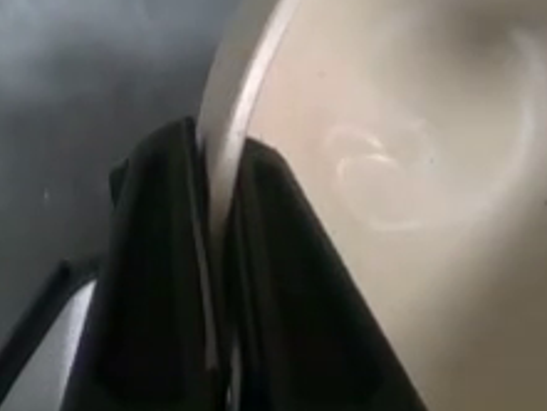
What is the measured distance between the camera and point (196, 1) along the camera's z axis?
632mm

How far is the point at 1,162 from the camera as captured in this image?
602 millimetres

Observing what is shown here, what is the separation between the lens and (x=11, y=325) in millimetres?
628

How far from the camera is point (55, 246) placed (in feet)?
2.07

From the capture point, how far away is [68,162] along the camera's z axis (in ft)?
2.03

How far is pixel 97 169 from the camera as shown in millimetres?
629

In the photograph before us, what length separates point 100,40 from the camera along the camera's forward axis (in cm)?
61.1

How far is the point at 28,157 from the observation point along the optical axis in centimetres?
60.8

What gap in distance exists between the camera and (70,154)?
61.8 cm
